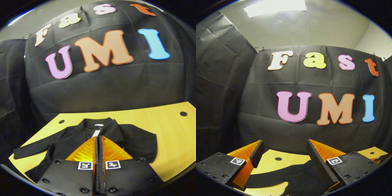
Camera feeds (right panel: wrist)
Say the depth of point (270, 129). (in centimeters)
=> 65.9 cm or so.
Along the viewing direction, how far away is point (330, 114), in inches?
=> I'd say 24.9 in.
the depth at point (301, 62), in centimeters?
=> The camera is 80.6 cm from point (301, 62).
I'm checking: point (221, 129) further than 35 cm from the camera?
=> Yes
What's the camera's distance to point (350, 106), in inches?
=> Depth: 24.0 in.
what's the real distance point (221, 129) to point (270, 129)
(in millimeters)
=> Estimated: 440 mm.
